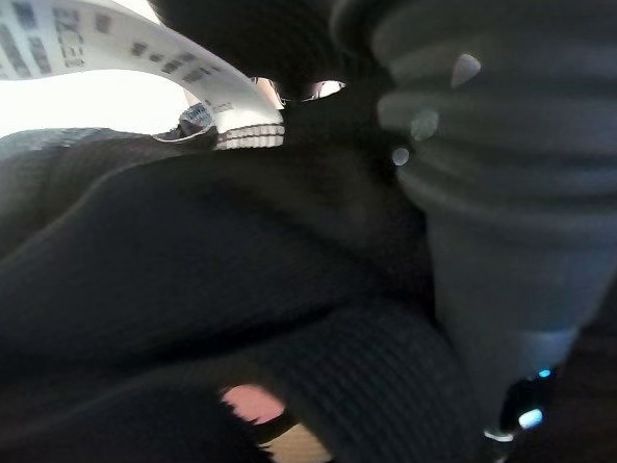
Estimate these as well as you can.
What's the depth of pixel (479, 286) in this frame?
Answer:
69 mm
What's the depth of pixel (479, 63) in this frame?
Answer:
71 mm
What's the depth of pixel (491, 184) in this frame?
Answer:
84 mm
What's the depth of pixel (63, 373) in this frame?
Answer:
75 mm
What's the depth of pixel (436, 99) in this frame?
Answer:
89 mm
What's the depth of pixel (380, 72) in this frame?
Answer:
66 mm
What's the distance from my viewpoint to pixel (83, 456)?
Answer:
52 mm
